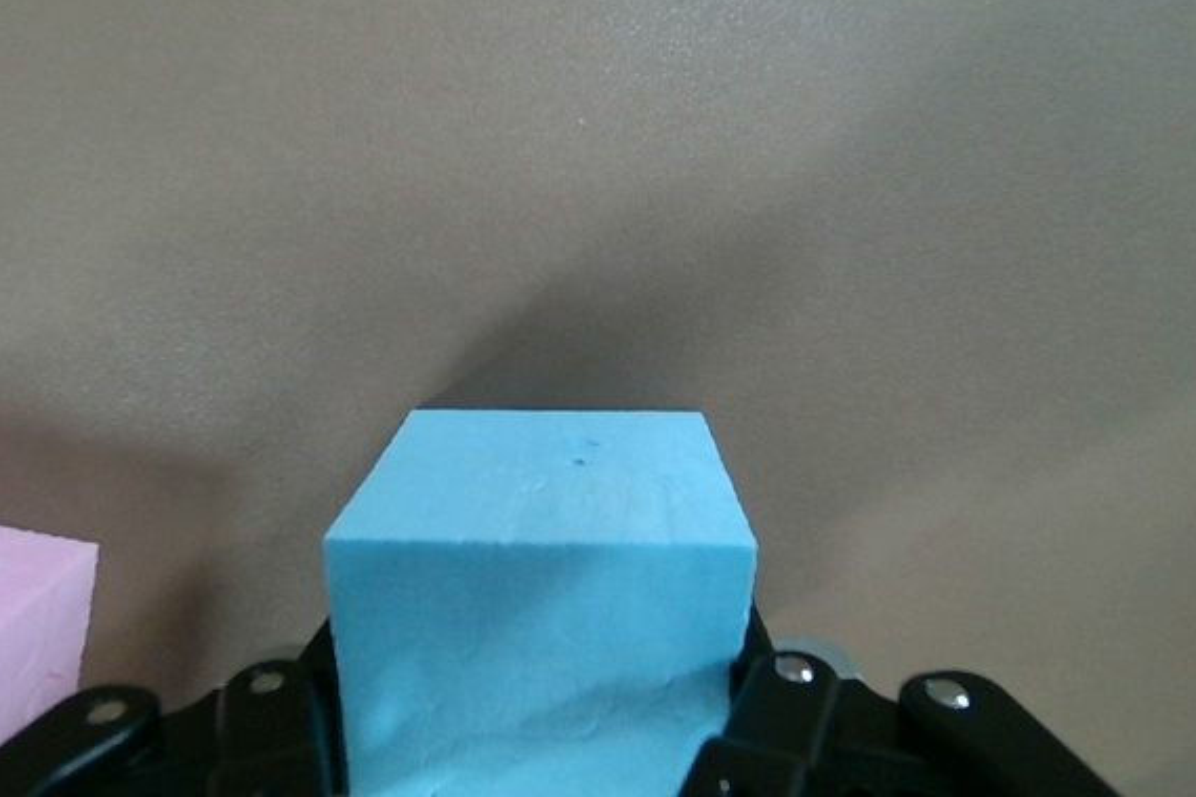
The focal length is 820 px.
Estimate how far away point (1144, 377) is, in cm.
17.4
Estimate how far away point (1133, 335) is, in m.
0.173
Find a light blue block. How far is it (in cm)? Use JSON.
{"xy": [541, 570], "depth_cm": 11.6}
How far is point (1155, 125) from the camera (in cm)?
16.5
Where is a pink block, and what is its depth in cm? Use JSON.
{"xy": [7, 591], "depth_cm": 15.2}
